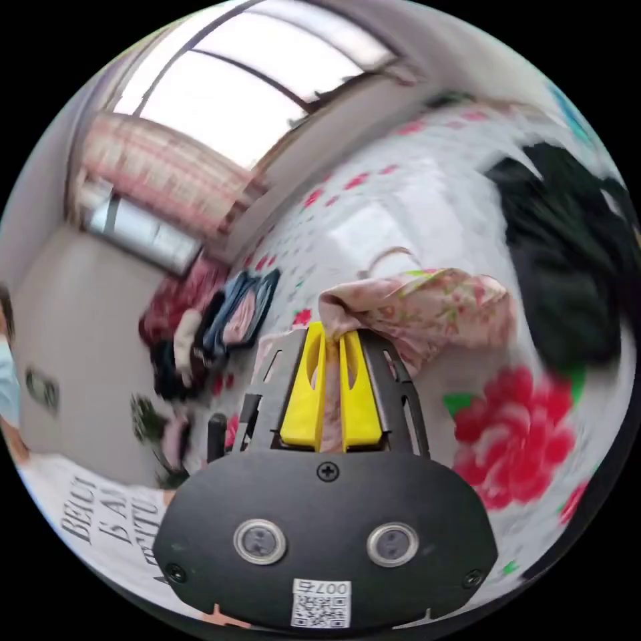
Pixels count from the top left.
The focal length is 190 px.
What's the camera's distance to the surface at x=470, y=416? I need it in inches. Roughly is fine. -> About 7 in from the camera.
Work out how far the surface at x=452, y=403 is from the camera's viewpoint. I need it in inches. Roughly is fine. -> 8 in or so.
